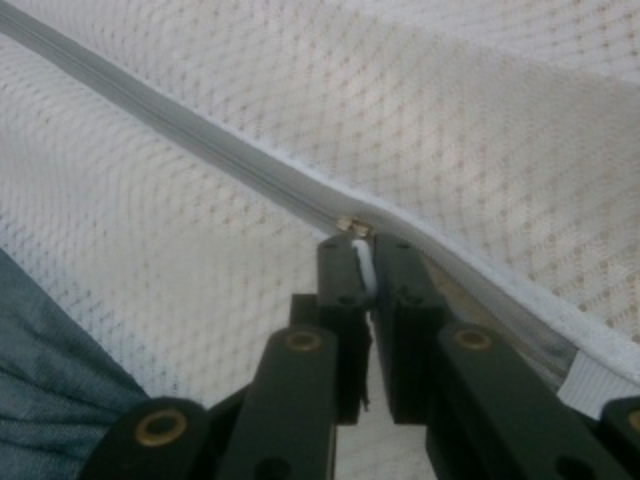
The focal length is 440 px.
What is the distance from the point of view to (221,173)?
0.182 meters

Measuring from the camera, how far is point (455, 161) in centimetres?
14.3

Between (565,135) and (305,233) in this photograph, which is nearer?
(565,135)

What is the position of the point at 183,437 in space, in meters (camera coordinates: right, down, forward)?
(-0.017, 0.025, 0.054)

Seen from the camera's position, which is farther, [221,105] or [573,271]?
[221,105]

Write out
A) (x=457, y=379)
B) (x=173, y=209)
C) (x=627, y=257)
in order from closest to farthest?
(x=457, y=379) → (x=627, y=257) → (x=173, y=209)

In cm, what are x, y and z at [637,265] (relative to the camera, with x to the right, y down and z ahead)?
(8.2, 0.6, 11.1)

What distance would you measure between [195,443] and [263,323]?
0.366ft

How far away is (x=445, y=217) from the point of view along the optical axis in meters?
0.139

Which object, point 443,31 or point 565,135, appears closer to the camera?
point 565,135

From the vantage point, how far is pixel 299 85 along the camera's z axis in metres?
0.177

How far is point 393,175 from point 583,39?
0.227ft

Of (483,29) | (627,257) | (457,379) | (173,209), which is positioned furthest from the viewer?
(173,209)

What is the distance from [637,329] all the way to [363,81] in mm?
121

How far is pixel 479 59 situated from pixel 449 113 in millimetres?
19

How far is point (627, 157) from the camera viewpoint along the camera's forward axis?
4.45 inches

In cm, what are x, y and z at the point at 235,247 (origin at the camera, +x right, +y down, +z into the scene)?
(-3.4, 0.3, 17.4)

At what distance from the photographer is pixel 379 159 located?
0.159 metres

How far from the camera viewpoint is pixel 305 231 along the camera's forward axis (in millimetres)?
166

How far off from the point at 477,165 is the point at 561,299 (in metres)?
0.048

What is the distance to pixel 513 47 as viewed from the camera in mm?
136

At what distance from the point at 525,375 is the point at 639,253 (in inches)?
2.88

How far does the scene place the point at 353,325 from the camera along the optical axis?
3.19 inches
